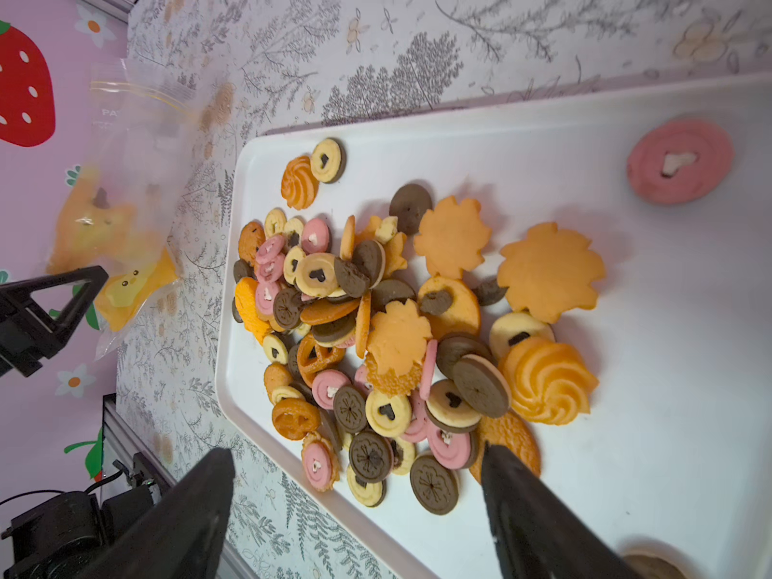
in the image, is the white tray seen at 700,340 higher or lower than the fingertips higher
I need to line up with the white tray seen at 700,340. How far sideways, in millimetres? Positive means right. +140
